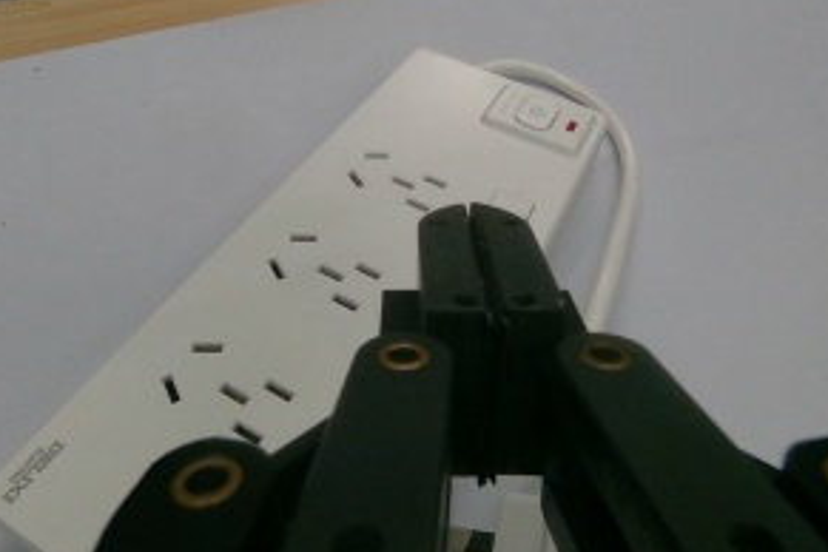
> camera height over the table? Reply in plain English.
It's 0.172 m up.
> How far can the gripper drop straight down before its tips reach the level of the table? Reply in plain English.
The tips are 0.083 m up.
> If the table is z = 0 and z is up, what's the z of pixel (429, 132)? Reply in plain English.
It's 0.025 m up.
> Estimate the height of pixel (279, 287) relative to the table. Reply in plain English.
It's 0.025 m up.
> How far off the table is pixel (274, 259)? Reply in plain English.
It's 0.025 m up.
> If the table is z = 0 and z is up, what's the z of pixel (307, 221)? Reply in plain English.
Its height is 0.024 m.
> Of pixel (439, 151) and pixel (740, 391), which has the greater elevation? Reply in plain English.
Pixel (439, 151) is higher.
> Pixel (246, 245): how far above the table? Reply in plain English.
It's 0.025 m up.
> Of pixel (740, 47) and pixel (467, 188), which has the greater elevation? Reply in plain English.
Pixel (467, 188) is higher.
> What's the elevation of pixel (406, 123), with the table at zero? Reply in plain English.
Its height is 0.025 m.
